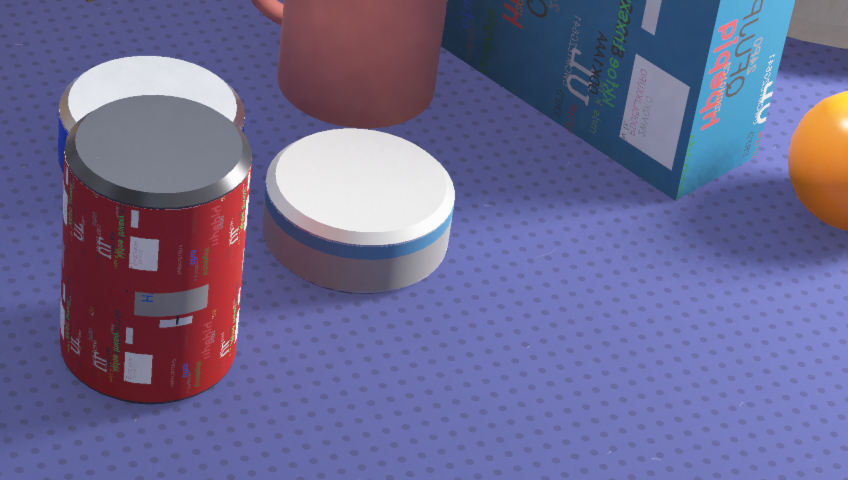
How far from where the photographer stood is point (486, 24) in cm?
118.4

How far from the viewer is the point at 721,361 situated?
1.045 metres

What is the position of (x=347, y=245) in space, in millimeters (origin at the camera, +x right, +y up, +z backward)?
(-33, -2, -1031)

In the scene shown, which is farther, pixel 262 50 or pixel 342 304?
pixel 262 50

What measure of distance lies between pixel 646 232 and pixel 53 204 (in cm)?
27.5

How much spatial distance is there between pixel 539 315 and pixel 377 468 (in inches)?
5.04

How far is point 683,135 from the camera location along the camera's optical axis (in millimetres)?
1113

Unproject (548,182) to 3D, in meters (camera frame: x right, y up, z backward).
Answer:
(0.060, 0.027, -1.135)

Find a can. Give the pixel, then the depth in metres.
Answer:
(357, 211), 1.043 metres

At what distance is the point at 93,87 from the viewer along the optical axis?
1094 millimetres

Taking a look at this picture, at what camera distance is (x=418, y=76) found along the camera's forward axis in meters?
1.149

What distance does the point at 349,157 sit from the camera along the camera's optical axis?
3.522 feet

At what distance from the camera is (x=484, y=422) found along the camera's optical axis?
996mm

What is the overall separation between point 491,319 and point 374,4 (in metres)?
0.166

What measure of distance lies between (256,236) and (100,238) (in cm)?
15.7

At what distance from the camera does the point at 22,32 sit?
1185 mm

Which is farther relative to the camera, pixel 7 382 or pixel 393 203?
pixel 393 203

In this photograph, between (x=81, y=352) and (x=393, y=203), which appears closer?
(x=81, y=352)
